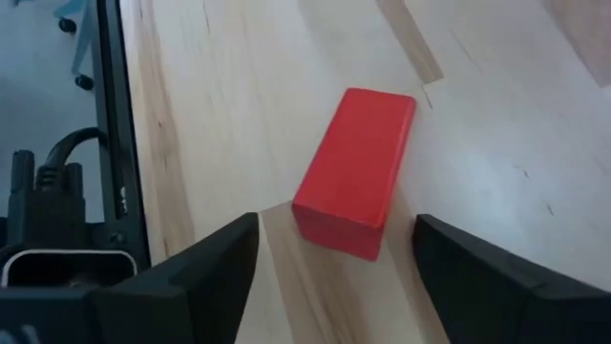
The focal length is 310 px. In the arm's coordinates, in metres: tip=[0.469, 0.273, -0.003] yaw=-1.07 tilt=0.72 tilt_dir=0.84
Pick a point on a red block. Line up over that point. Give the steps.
Red block: at (345, 192)
Going straight down, the gripper lands at: (338, 227)
Error right in the picture ~ 0.008 m
Error up in the picture ~ 0.005 m
Picture right, in the arm's axes = (cos(yaw), sin(yaw)) = (cos(-1.07), sin(-1.07)) = (0.480, -0.877)
Picture up, in the arm's axes = (-sin(yaw), cos(yaw)) = (0.877, 0.480)
Move = error right * picture right + error up * picture up = 0.008 * (0.480, -0.877) + 0.005 * (0.877, 0.480) = (0.008, -0.005) m
Goal = tip + move = (0.469, 0.273) + (0.008, -0.005) = (0.477, 0.268) m
Length of the move = sqrt(0.008**2 + (-0.005)**2) = 0.009 m
Lined up before moving (within 0.02 m)? 0.009 < 0.02, so yes
